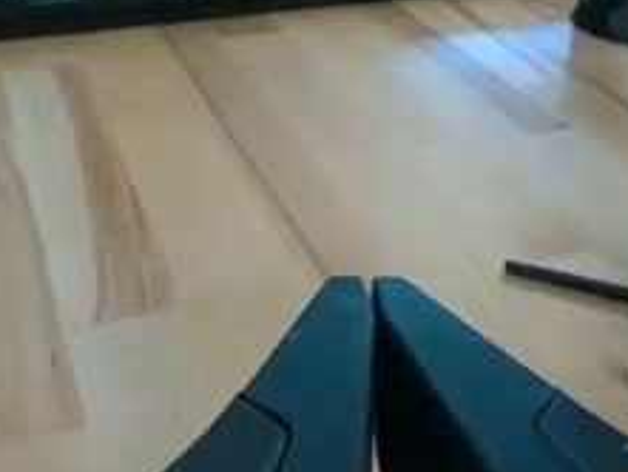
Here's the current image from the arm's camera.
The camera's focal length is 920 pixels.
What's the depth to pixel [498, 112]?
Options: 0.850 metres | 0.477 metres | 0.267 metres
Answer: 0.477 metres
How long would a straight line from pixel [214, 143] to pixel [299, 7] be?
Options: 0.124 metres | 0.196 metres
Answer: 0.196 metres
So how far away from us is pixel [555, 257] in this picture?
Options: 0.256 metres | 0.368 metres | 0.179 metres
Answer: 0.368 metres
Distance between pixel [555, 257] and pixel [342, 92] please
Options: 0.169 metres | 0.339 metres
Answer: 0.169 metres
